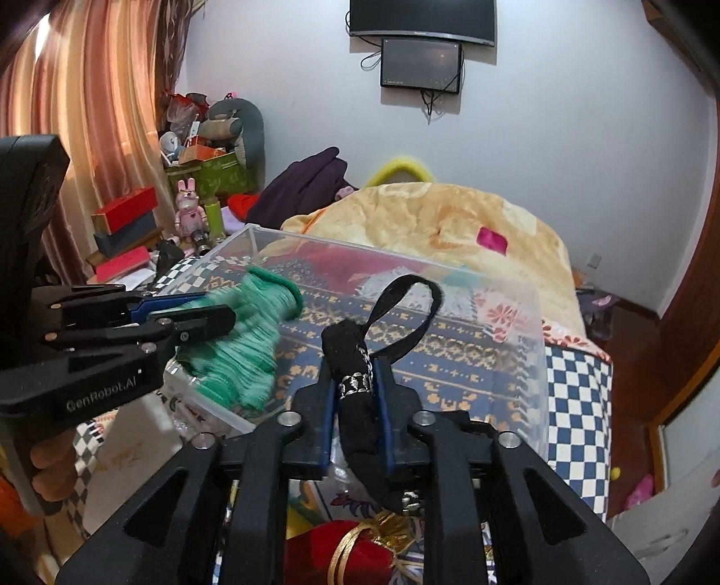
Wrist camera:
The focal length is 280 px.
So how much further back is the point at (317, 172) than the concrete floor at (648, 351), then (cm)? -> This photo doesn't show any concrete floor.
Which one's nearer, the point at (466, 484) or the loop strap? -> The point at (466, 484) is closest.
How far does the camera sit from the point at (206, 362) (cm)? -> About 13 cm from the camera.
